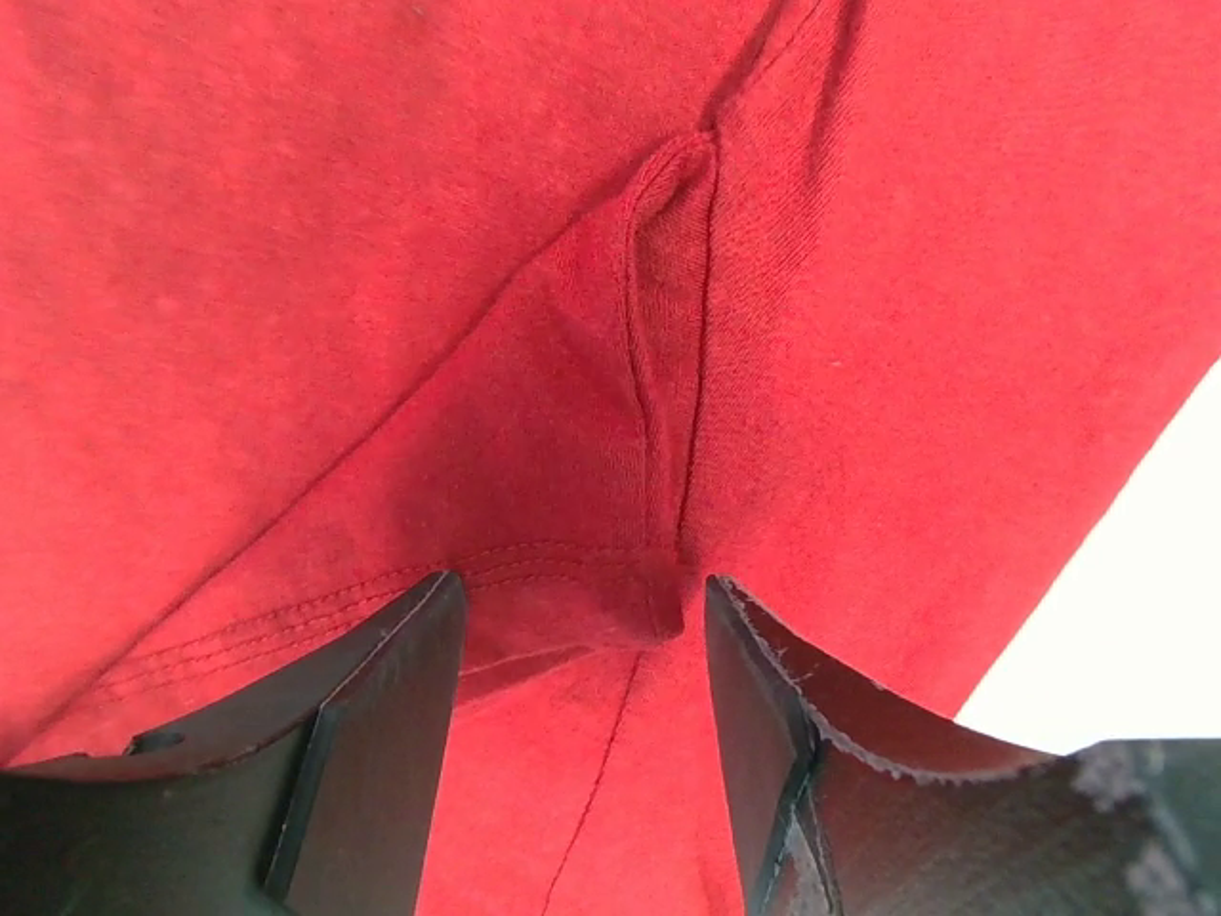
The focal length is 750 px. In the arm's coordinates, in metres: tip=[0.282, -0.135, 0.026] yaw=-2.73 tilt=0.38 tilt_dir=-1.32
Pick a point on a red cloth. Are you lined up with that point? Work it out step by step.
Red cloth: at (870, 306)
Where the gripper would land: (580, 566)
Gap right in the picture ≈ 0.058 m
Gap up in the picture ≈ 0.052 m
Picture right, in the arm's axes = (cos(yaw), sin(yaw)) = (cos(-2.73), sin(-2.73)) = (-0.916, -0.400)
Picture up, in the arm's axes = (-sin(yaw), cos(yaw)) = (0.400, -0.916)
Move = gap right × picture right + gap up × picture up = 0.058 × (-0.916, -0.400) + 0.052 × (0.400, -0.916) = (-0.032, -0.071) m
New position = tip + move = (0.282, -0.135) + (-0.032, -0.071) = (0.250, -0.206) m
Length of the move = √((-0.032)² + (-0.071)²) = 0.078 m
Lined up (within 0.02 m)? 0.078 ≥ 0.02, so no
